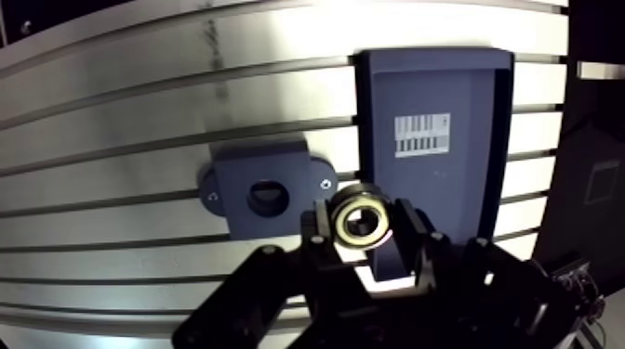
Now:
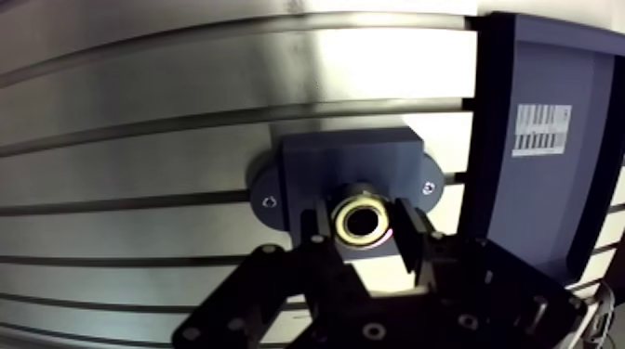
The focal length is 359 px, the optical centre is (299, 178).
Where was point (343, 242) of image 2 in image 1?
moved
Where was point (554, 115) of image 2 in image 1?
[433, 122]
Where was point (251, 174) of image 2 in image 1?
[200, 178]
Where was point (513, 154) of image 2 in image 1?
[396, 155]
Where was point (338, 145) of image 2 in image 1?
[249, 157]
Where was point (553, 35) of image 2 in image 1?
[411, 64]
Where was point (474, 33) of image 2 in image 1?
[352, 68]
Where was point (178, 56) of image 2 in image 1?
[145, 101]
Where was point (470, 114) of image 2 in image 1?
[355, 128]
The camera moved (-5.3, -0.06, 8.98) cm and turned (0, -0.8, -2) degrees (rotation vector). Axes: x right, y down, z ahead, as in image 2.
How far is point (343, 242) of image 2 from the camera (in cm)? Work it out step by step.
Match in image 1: it moved, so can't triangulate
Estimated depth ≈ 17.8 cm
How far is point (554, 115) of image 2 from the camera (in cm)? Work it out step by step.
Match in image 1: (433, 122)
Lens distortion: too large to triangulate
Estimated depth ≈ 19.3 cm
